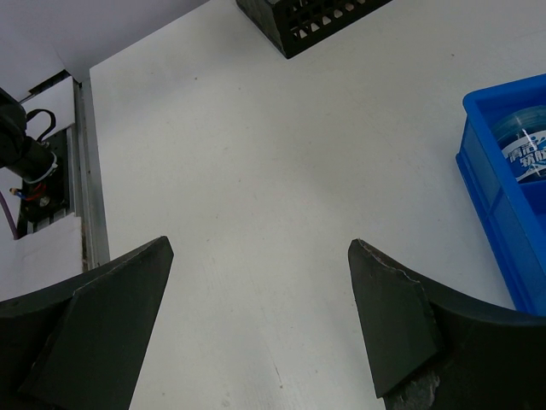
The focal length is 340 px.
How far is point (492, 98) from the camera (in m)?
0.292
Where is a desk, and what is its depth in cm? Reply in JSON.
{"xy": [256, 171], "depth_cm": 44.2}
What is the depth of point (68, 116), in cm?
66.0
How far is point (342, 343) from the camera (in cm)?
30.4
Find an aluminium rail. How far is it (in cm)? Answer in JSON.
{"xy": [90, 188], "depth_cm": 53.3}
